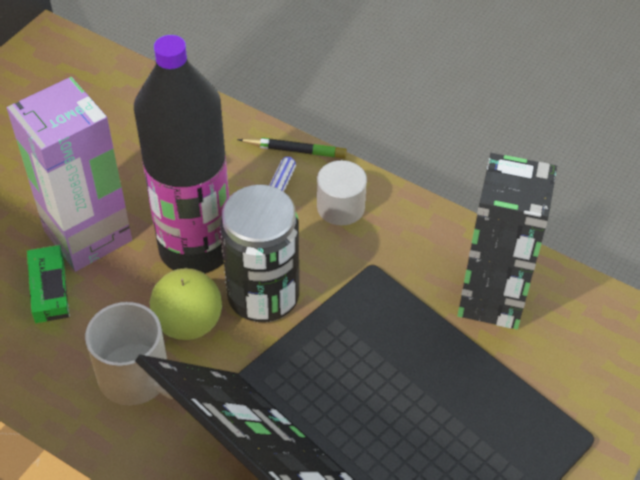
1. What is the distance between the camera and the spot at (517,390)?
Approximately 116.1 centimetres.
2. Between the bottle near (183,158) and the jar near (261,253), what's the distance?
About 12.4 centimetres apart.
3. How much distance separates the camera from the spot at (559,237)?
Looks like 247.9 centimetres.
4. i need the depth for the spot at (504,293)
It's roughly 117.7 centimetres from the lens.
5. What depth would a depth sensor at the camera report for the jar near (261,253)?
I'd say 112.0 centimetres.
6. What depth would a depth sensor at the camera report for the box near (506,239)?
I'd say 110.7 centimetres.
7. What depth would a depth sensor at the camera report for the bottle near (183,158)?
110.7 centimetres or so.
